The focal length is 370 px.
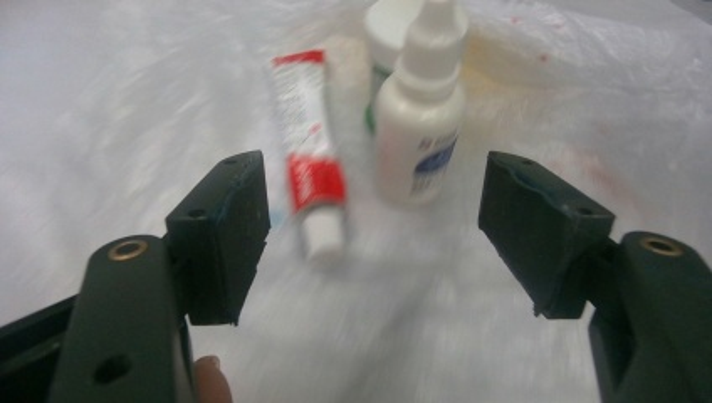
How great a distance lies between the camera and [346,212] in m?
0.153

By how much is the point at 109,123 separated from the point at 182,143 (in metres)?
0.041

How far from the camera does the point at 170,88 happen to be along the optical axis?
0.625 feet

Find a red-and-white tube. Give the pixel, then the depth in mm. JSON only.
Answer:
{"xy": [309, 168], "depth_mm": 149}

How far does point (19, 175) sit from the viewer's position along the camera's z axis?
16.3cm

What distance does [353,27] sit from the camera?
0.731ft

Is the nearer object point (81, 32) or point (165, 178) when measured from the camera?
point (165, 178)

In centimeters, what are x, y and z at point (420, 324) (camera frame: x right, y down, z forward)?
(2.3, 4.4, 13.0)

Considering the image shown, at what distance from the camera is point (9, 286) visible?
0.451 feet

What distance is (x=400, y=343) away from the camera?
127 mm

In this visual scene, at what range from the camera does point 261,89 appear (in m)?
0.192

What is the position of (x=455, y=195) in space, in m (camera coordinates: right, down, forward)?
(0.043, -0.003, 0.159)

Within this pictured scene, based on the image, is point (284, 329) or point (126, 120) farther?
point (126, 120)

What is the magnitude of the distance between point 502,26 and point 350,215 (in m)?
0.167

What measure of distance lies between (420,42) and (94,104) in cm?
17.1

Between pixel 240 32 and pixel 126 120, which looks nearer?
pixel 126 120

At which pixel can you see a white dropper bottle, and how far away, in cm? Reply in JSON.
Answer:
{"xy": [420, 141], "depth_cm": 12.4}

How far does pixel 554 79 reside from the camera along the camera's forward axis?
0.199 m

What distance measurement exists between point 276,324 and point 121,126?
0.126m
